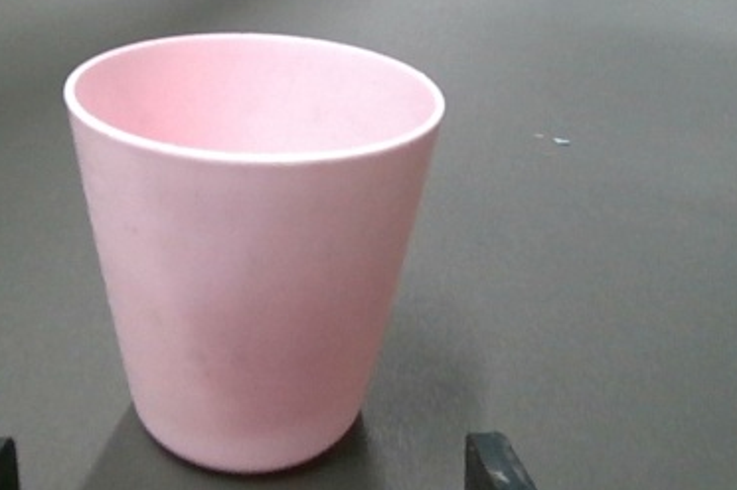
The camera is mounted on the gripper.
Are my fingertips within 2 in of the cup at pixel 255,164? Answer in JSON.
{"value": false}
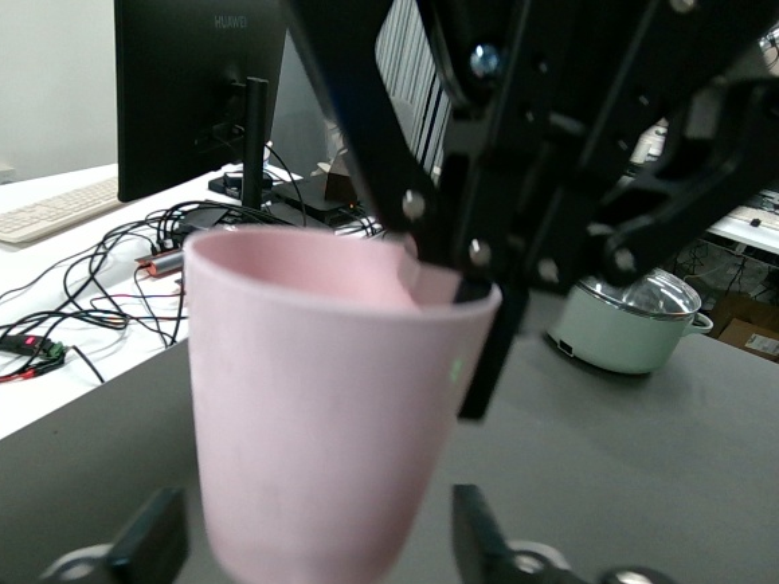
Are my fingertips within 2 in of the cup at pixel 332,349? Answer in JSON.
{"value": false}
